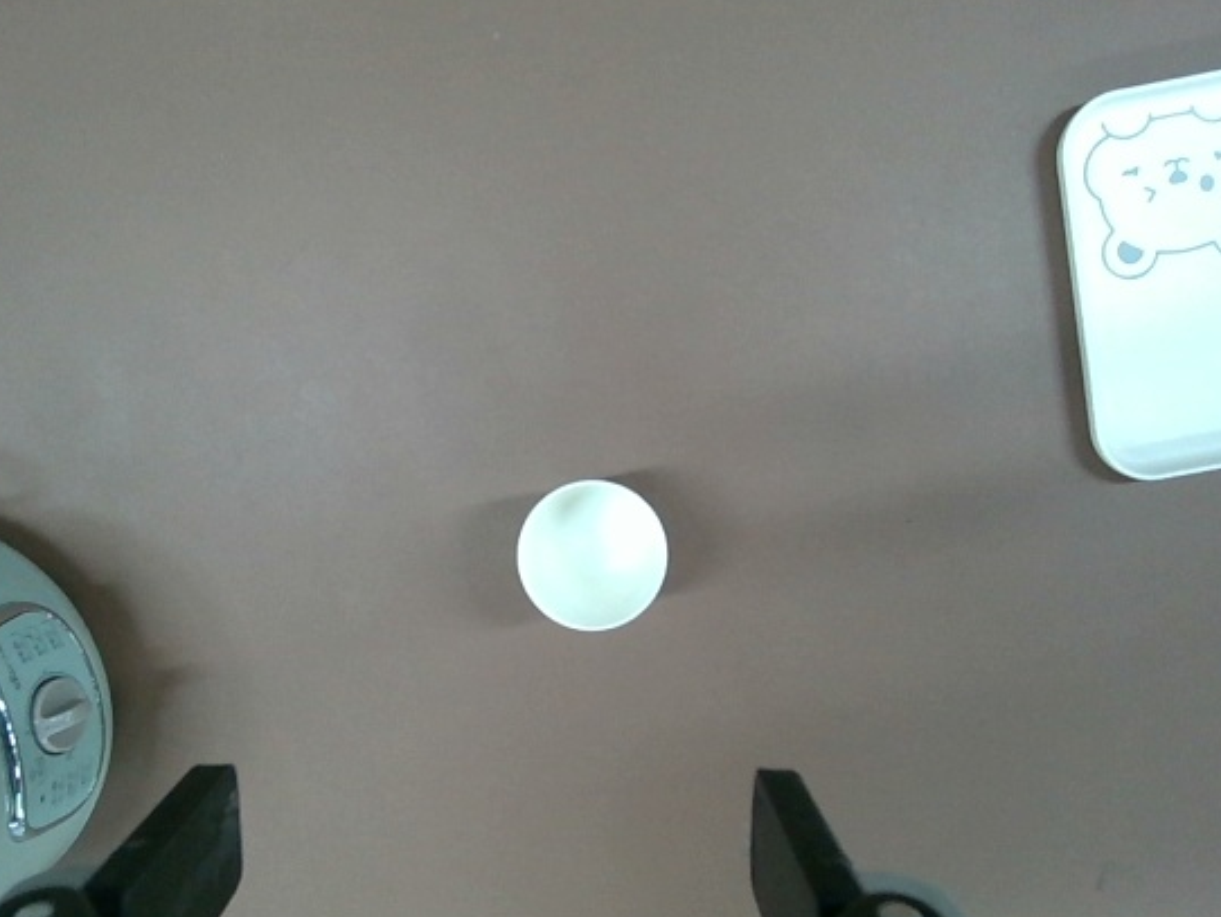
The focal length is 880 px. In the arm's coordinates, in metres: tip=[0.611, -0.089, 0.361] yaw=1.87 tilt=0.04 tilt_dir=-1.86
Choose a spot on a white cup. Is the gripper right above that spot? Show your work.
White cup: at (591, 541)
Spot straight below the gripper: (553, 562)
Gap right in the image ≈ 0.021 m
Gap up in the image ≈ 0.008 m
Image right, in the arm's axes = (cos(yaw), sin(yaw)) = (cos(1.87), sin(1.87)) = (-0.295, 0.956)
Image up, in the arm's axes = (-sin(yaw), cos(yaw)) = (-0.956, -0.295)
Move = gap right × image right + gap up × image up = 0.021 × (-0.295, 0.956) + 0.008 × (-0.956, -0.295) = (-0.014, 0.018) m
Goal = tip + move = (0.611, -0.089) + (-0.014, 0.018) = (0.597, -0.071) m
Length of the move = √((-0.014)² + 0.018²) = 0.023 m
Lined up (within 0.02 m)? 0.023 ≥ 0.02, so no
